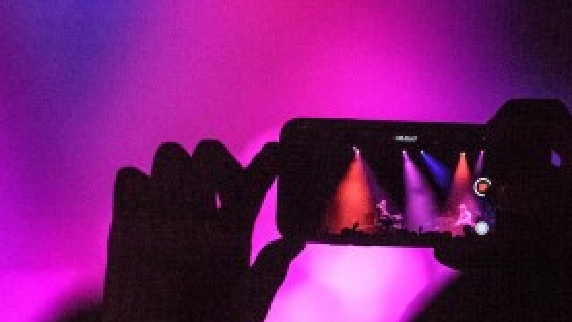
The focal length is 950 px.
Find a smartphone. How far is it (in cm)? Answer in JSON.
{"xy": [383, 182], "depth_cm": 55.1}
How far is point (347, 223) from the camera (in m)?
0.552
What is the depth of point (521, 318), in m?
0.548
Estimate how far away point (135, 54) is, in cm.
57.9
